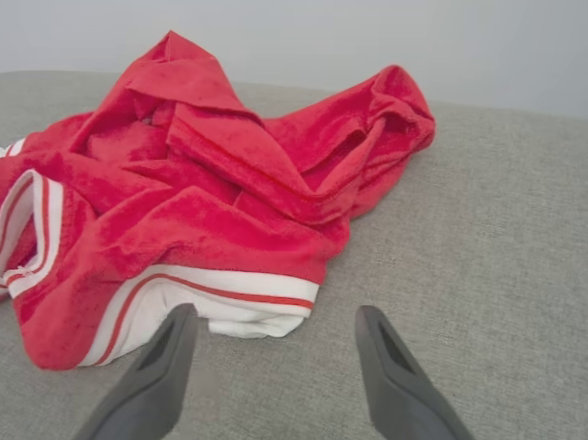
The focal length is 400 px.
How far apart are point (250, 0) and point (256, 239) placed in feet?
1.51

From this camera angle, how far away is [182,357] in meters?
0.09

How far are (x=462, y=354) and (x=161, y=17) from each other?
620 mm

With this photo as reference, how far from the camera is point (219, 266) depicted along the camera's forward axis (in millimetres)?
188

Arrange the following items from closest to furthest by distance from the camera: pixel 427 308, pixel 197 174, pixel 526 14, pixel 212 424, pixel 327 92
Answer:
pixel 212 424, pixel 427 308, pixel 197 174, pixel 327 92, pixel 526 14

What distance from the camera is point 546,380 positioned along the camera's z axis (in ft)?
0.59

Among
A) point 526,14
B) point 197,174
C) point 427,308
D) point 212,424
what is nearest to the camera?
point 212,424

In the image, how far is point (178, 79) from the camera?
0.28 metres

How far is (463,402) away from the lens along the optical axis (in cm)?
17.7

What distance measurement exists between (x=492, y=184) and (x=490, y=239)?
50mm

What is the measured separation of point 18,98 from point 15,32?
39.5 cm

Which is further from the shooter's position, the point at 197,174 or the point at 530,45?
the point at 530,45

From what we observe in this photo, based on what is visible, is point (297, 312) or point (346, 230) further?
point (346, 230)

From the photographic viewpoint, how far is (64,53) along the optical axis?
2.365 feet

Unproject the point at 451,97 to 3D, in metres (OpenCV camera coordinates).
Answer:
(0.205, -0.160, 0.548)

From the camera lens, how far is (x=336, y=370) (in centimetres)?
19.0

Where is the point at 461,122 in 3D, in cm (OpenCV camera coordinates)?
(13.5, -7.9, 33.8)

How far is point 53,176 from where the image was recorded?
0.24 metres

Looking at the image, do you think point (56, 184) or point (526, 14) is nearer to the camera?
point (56, 184)

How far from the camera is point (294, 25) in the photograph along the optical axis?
1.807 feet

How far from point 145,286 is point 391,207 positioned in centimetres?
15.5

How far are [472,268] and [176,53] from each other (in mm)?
267

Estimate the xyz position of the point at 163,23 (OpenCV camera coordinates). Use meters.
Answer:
(-0.197, -0.296, 0.611)
